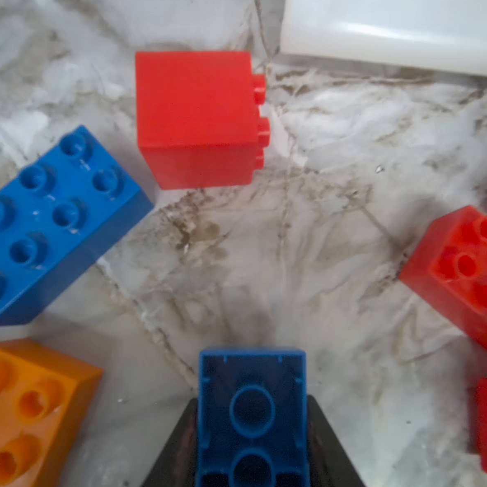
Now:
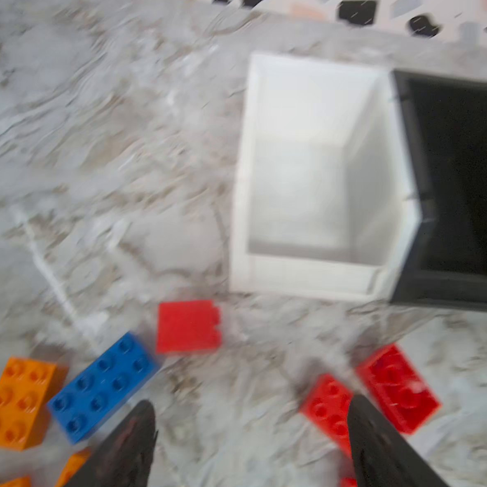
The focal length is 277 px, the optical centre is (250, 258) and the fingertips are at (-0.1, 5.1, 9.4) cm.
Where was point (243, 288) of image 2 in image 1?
[308, 42]
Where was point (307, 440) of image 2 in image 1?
[415, 323]
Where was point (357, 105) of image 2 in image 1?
out of view
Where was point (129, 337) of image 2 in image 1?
[82, 132]
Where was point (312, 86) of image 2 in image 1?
out of view
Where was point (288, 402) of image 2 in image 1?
[381, 264]
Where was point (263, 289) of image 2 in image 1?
[350, 38]
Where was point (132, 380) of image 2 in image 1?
[92, 211]
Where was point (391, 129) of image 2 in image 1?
out of view
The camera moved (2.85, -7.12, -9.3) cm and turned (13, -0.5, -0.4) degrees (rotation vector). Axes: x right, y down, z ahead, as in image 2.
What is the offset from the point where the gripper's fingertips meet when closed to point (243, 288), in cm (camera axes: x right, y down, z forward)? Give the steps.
Match in image 1: (308, 42)
Lens distortion: small
Corrected for the turn = (308, 42) rotated by (-13, 0.5, 0.4) degrees = (304, 129)
Shift in y = 129 − 288 = -159 px
Pixels from centre = 129 − 258 = -129 px
Depth = (focal length × move down − pixels from centre × move ahead) / shift = (277 × (-7.12) − (-129) × (-9.3)) / (-159) = (-1972.24 − 1199.7) / (-159) = -3171.94 / (-159) = 19.9 cm
Right of the camera ≈ -0.5 cm
Down from the camera ≈ 2.0 cm
Offset = (right, down, depth) − fingertips = (-0.5, 2.0, 19.9) − (-0.1, 5.1, 9.4) = (-0.4, -3.1, 10.5) cm
Between the fingers? no
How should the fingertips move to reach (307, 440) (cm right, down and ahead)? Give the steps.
Match in image 1: (415, 323)
Lens distortion: small
Corrected for the turn = (415, 323) rotated by (-13, 0.5, 0.4) degrees = (432, 396)
Shift in x = 432 − 307 = 125 px
Pixels from centre = 432 − 250 = 182 px
Depth = (focal length × move right − pixels from centre × move ahead) / shift = (277 × 2.85 − 182 × (-9.3)) / 125 = (789.45 − (-1692.6)) / 125 = 2482.05 / 125 = 19.9 cm
Right of the camera ≈ 4.1 cm
Down from the camera ≈ 12.2 cm
Offset = (right, down, depth) − fingertips = (4.1, 12.2, 19.9) − (-0.1, 5.1, 9.4) = (4.2, 7.1, 10.5) cm
Between the fingers? no
